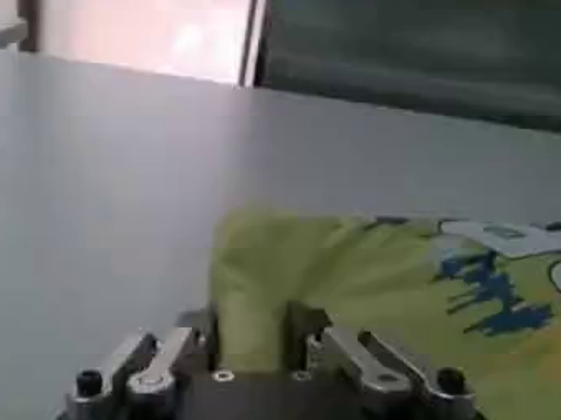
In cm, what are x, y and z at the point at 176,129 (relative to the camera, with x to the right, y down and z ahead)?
(-8.6, -6.6, 43.9)

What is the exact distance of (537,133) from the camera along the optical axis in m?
0.650

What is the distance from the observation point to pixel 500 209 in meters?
0.416

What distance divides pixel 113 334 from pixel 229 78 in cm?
156.6

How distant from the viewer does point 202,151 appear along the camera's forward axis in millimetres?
409

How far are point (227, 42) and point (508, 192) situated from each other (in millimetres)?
1357

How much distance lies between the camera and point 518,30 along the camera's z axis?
151.0 cm

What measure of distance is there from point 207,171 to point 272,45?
89.8 centimetres

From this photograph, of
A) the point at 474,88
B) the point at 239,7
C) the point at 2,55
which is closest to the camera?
the point at 2,55

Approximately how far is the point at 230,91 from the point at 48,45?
1358 millimetres

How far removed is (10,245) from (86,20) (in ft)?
5.206

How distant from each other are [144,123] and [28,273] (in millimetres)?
229

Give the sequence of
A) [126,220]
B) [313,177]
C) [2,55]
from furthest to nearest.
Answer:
[2,55]
[313,177]
[126,220]

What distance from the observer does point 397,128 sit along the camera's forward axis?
0.562 m

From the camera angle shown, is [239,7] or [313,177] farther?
[239,7]

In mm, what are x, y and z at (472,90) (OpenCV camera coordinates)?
(397, -252, 1183)

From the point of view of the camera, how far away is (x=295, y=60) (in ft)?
3.724

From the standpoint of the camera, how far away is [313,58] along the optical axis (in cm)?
116.1

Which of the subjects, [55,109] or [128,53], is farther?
[128,53]

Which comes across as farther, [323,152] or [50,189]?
[323,152]

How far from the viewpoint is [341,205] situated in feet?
1.206

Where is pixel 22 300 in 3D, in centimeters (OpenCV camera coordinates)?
(-10.9, 3.8, 22.0)

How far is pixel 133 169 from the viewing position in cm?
35.8
